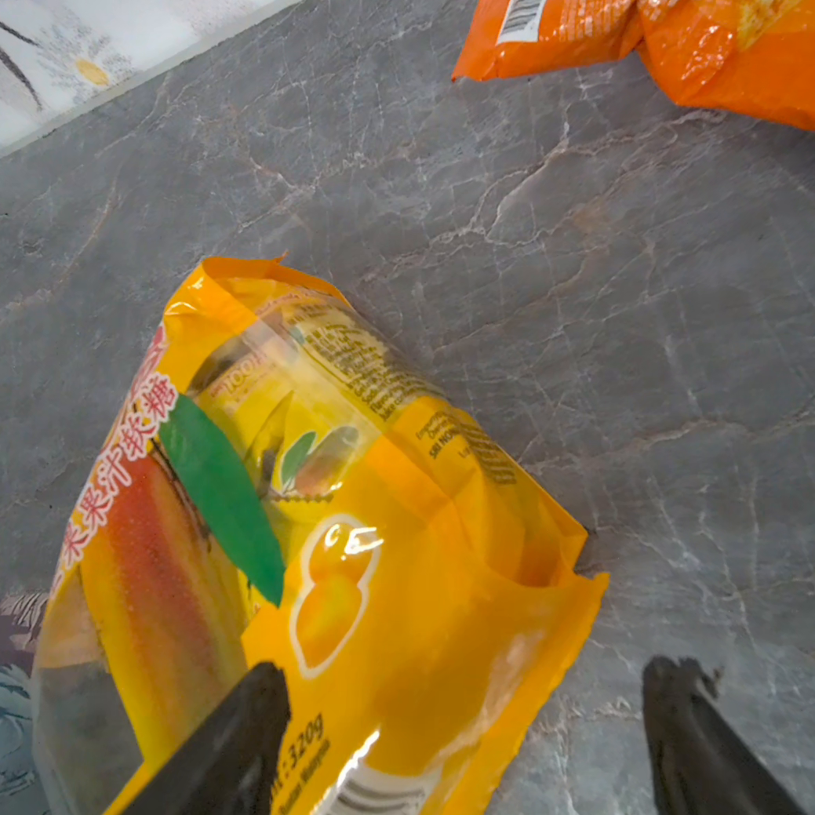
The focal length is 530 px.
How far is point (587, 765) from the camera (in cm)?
14.2
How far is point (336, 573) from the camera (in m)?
0.12
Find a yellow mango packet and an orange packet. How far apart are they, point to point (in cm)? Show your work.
Yellow mango packet: pixel (305, 521), depth ≈ 12.9 cm
Orange packet: pixel (807, 34), depth ≈ 13.3 cm
Offset across the image ≈ 16.8 cm
Depth offset = 13.3 − 12.9 = 0.4 cm
Straight-line distance = √(offset across the image² + depth offset²) = √(16.8² + 0.4²) = 16.8 cm
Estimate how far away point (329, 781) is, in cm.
10.3
